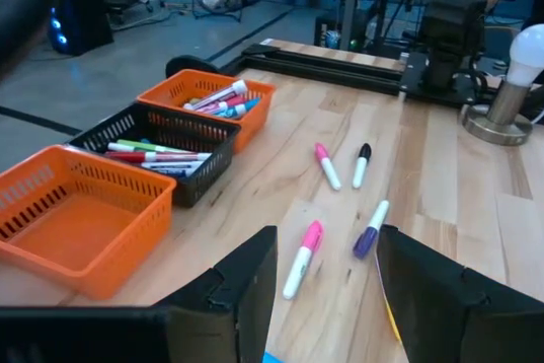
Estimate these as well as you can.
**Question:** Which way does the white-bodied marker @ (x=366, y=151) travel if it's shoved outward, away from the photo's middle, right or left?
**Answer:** right

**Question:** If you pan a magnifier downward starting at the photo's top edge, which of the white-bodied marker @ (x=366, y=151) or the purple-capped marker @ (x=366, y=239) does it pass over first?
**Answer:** the white-bodied marker

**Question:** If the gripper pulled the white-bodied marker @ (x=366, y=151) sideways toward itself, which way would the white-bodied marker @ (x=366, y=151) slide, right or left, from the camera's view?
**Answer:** left

